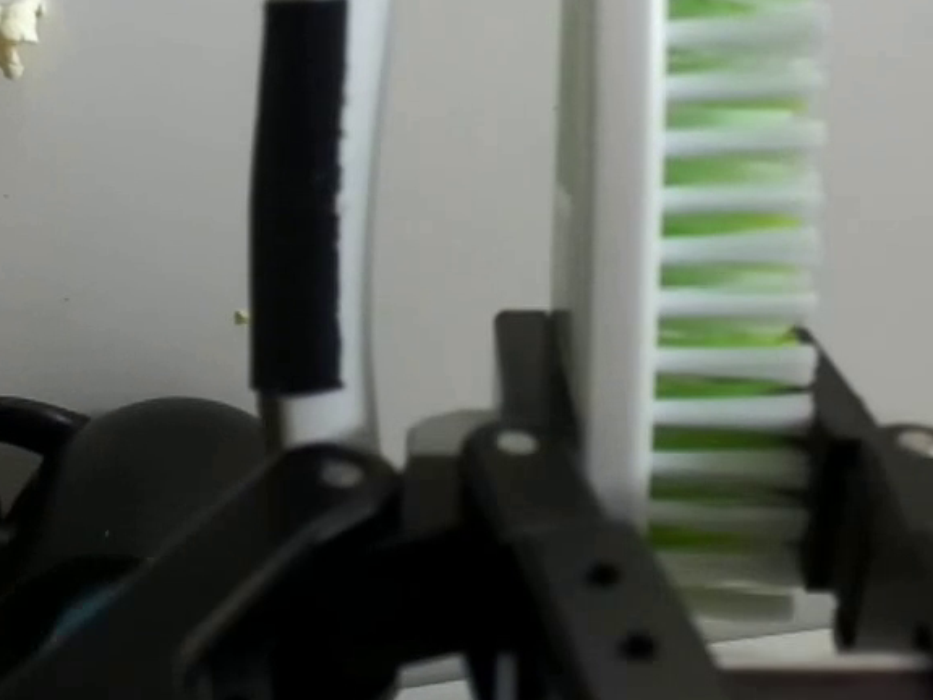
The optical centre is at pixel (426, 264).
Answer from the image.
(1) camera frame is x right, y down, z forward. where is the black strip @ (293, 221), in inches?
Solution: (-0.6, -0.2, 5.4)
